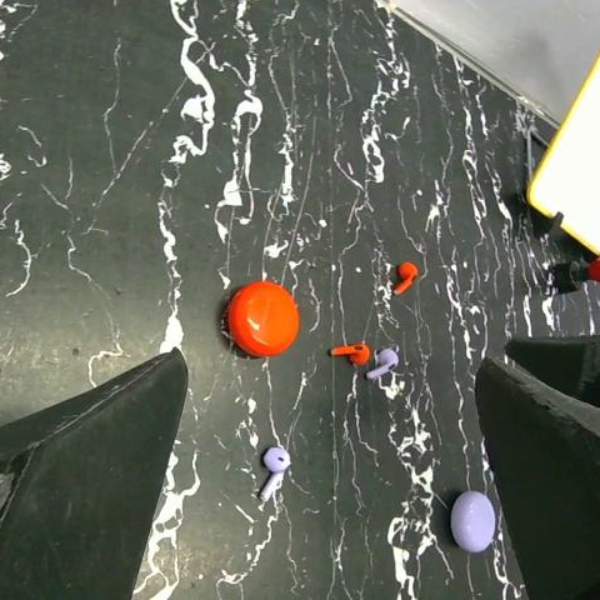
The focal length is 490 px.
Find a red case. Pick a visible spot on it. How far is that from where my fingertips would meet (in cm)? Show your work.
Where the fingertips would meet: pixel (327, 365), depth ≈ 14.9 cm
Red case: pixel (263, 318), depth ≈ 31.0 cm
Ahead = object depth - fingertip depth = 31.0 - 14.9 = 16.1 cm
Right of the fingertips ≈ -4.2 cm
Down from the fingertips ≈ -1.0 cm
Straight-line distance = √(ahead² + right² + down²) = √(16.1² + (-4.2)² + (-1.0)²) = 16.7 cm
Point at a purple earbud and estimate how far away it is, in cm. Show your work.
Location: (381, 364)
Edges: (368, 378), (395, 351)
Size in pixels = √((395 - 368)² + (378 - 351)²) = 38 px
True size ≈ 3.1 cm
Distance = focal length × true size / size in pixels = 490 × 3.1 / 38 = 40.0 cm
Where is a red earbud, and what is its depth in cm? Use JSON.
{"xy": [405, 275], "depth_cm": 43.3}
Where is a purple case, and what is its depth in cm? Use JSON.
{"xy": [473, 520], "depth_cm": 41.5}
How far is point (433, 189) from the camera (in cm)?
49.4
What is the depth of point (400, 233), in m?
0.45
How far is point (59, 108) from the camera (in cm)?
27.3
